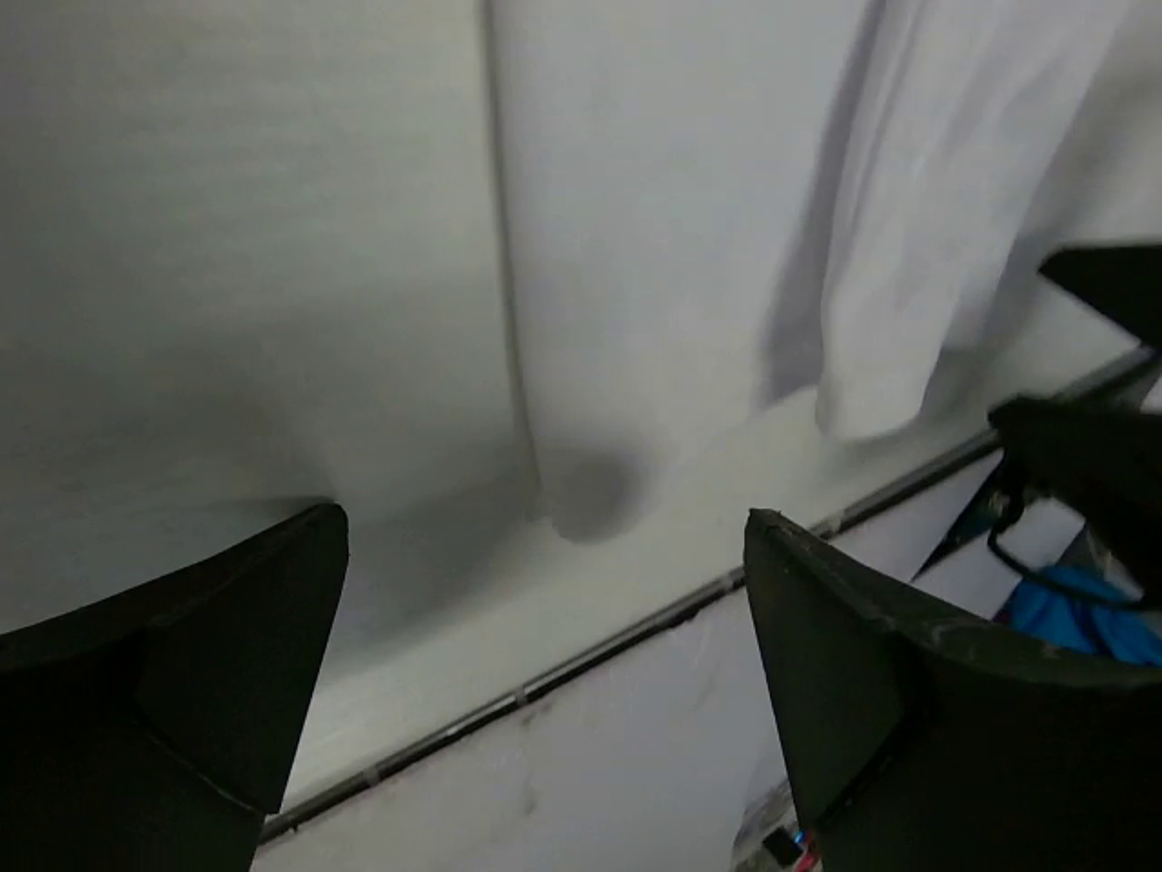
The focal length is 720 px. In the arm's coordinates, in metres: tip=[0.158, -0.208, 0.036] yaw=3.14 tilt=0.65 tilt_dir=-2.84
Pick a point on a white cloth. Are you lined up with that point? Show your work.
White cloth: pixel (765, 195)
Going straight down, the gripper lands at: (481, 459)
Gap right in the picture ≈ 0.079 m
Gap up in the picture ≈ 0.045 m
Picture right, in the arm's axes = (cos(yaw), sin(yaw)) = (cos(3.14), sin(3.14)) = (-1.000, 0.002)
Picture up, in the arm's axes = (-sin(yaw), cos(yaw)) = (-0.002, -1.000)
Move = gap right × picture right + gap up × picture up = 0.079 × (-1.000, 0.002) + 0.045 × (-0.002, -1.000) = (-0.079, -0.045) m
Target = tip + move = (0.158, -0.208) + (-0.079, -0.045) = (0.079, -0.253) m
Distance to move = √((-0.079)² + (-0.045)²) = 0.091 m
Lined up (within 0.02 m)? 0.091 ≥ 0.02, so no
